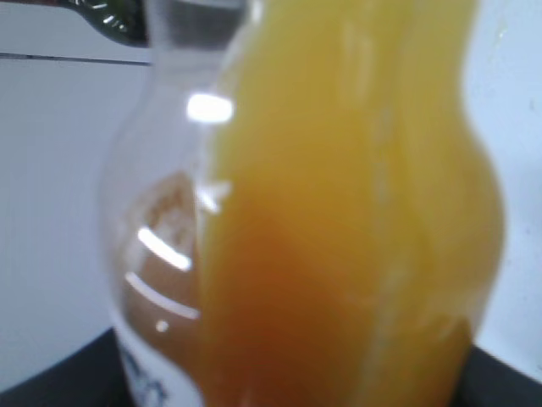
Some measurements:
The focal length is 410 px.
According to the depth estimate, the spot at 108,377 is 6.9 cm from the camera.
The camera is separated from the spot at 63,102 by 36.6 cm.
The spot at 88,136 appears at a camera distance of 37.0 cm.
